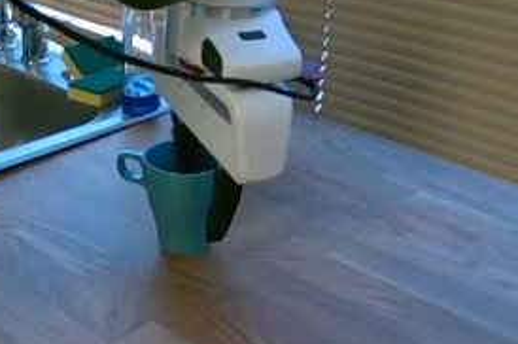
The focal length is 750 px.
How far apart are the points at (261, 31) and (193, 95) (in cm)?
9.4
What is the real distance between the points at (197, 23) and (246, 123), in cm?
8.4
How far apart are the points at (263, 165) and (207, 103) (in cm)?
8.0
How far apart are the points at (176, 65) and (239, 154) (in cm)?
14.6
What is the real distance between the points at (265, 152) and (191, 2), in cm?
12.4
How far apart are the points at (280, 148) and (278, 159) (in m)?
0.009
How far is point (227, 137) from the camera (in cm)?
58.0
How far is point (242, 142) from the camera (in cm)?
55.2
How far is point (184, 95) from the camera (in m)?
0.652
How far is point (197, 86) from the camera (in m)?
0.627
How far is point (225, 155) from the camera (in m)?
0.589
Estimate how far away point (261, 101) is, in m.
0.546
